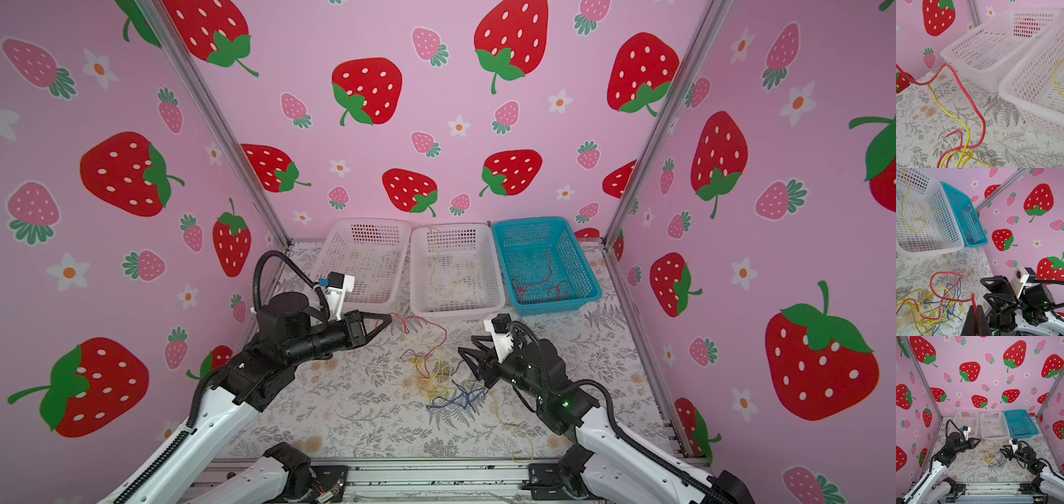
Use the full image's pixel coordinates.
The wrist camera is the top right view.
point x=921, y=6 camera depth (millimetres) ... 682
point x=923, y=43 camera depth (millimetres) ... 725
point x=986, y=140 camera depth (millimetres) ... 353
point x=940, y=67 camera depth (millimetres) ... 690
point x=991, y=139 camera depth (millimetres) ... 351
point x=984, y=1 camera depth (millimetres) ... 786
